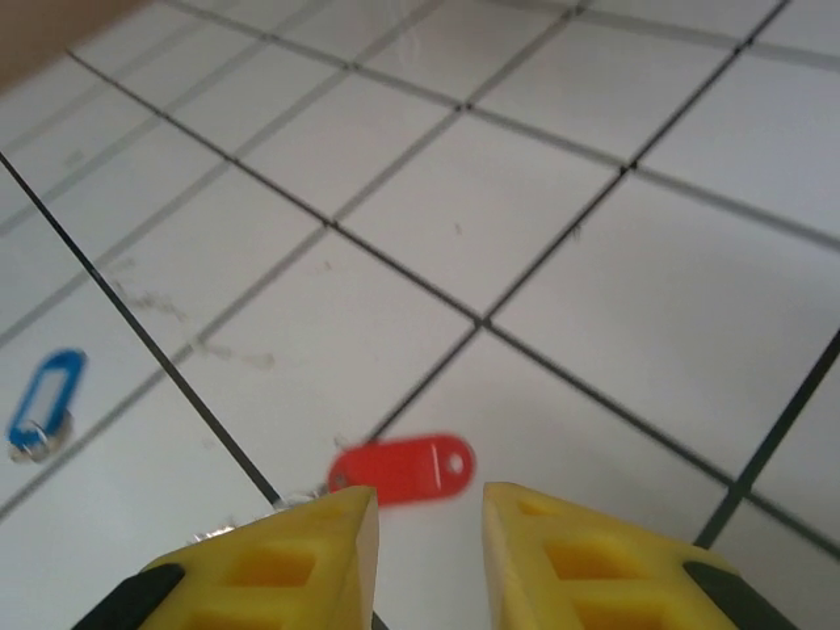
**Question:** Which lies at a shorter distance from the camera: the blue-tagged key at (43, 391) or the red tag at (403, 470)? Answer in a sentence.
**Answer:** Comparing how far the blue-tagged key at (43, 391) and the red tag at (403, 470) are from the camera, the nearer is the red tag.

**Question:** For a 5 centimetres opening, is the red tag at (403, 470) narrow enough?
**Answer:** yes

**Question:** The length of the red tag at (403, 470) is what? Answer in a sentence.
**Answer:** The longest measurement of the red tag at (403, 470) is around 52 millimetres.

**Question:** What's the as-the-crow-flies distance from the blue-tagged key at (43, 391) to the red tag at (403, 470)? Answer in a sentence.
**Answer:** Going straight from the blue-tagged key at (43, 391) to the red tag at (403, 470) covers 181 millimetres.

